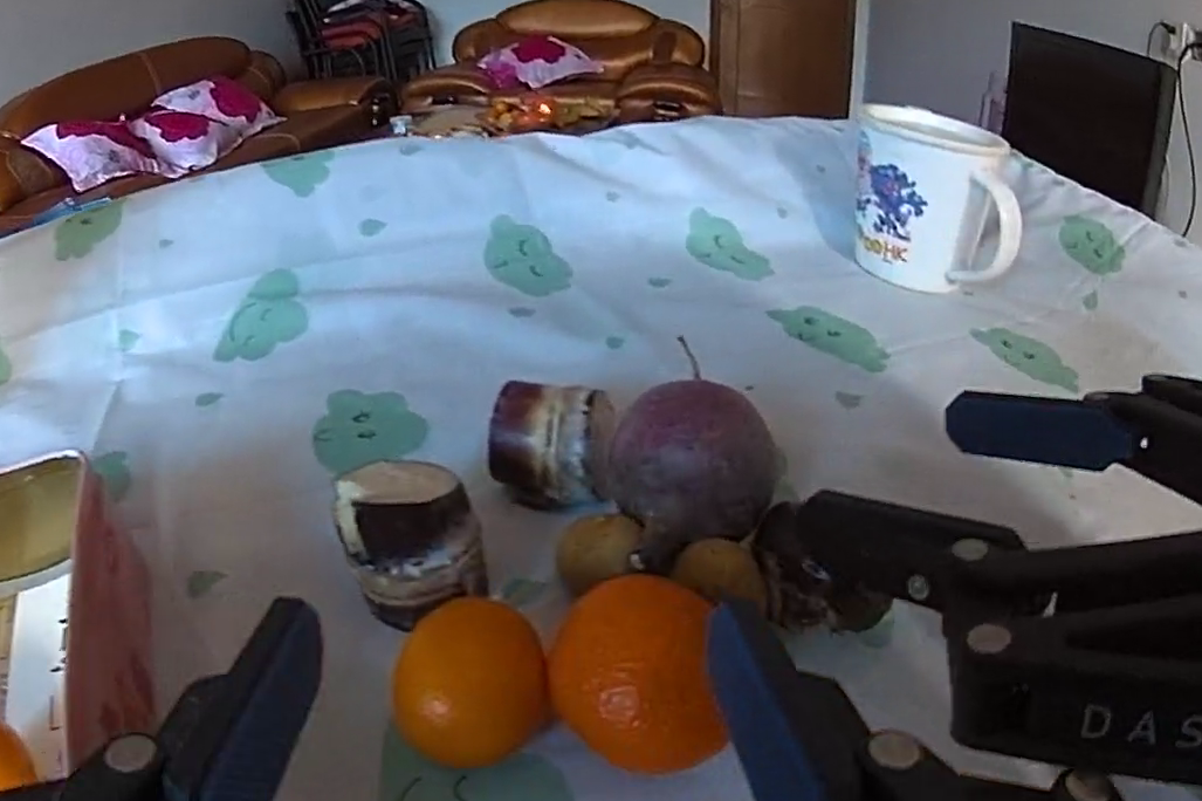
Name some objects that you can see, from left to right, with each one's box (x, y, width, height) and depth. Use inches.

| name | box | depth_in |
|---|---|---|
| pink and white pillow | [22, 80, 260, 112] | 90.3 |
| sugarcane piece | [334, 461, 155, 170] | 6.9 |
| orange fruit | [392, 596, 157, 173] | 5.7 |
| pink and white pillow | [478, 36, 126, 54] | 122.8 |
| sugarcane piece | [488, 381, 129, 128] | 8.6 |
| orange fruit | [549, 574, 179, 200] | 5.4 |
| small brown fruit | [556, 514, 88, 83] | 7.4 |
| small brown fruit | [671, 539, 97, 71] | 6.9 |
| white mug | [856, 105, 167, 188] | 12.9 |

